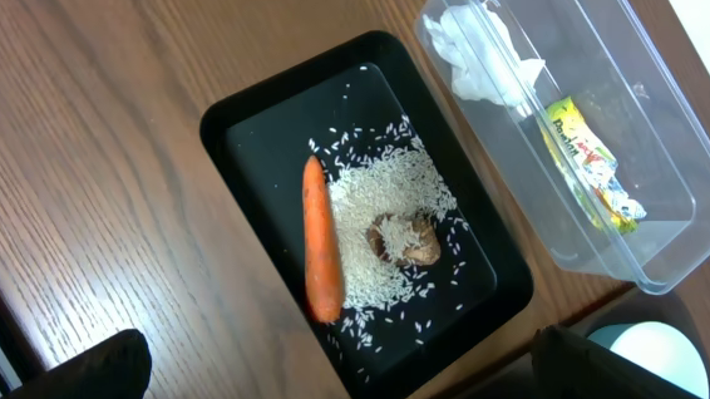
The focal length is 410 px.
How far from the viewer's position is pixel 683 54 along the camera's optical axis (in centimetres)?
48.8

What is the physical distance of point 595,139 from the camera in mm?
411

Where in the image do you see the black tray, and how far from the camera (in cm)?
[252,154], 34.3 cm

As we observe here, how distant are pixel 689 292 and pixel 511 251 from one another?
24.6cm

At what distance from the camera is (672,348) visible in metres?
0.373

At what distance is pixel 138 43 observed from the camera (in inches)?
13.07

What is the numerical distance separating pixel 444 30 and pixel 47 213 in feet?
1.177

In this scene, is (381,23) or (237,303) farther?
(381,23)

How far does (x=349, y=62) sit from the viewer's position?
1.199ft

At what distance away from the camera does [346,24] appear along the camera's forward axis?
0.380 metres

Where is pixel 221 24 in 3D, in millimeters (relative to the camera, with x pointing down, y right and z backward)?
(-152, -116, -351)

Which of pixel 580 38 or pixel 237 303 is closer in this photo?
pixel 237 303

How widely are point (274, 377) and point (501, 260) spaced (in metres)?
0.225

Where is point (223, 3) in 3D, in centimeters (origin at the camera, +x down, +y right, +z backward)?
(-17.2, -11.5, -35.3)

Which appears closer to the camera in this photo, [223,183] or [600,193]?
[223,183]

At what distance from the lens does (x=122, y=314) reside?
0.306 meters

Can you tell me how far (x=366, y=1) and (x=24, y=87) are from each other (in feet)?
0.977

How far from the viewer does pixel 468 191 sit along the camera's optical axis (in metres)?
0.374
